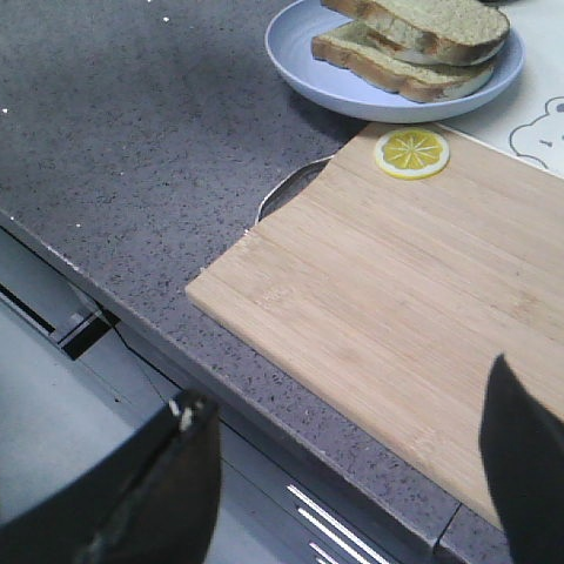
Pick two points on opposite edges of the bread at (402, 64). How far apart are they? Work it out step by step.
Real size ~ 15.2 cm
Edge pixels: (313, 39), (478, 87)
Size in pixels = sqrt((478 - 313)**2 + (87 - 39)**2) = 172 px
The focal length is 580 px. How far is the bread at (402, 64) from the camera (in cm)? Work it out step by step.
Depth = focal length * real size / size in pixels = 580 * 15.2 / 172 = 51.3 cm
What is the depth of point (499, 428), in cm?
10.2
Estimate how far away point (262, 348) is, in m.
0.360
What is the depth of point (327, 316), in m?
0.368
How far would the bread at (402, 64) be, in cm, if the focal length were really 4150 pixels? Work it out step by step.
Depth = focal length * real size / size in pixels = 4150 * 15.2 / 172 = 366.7 cm
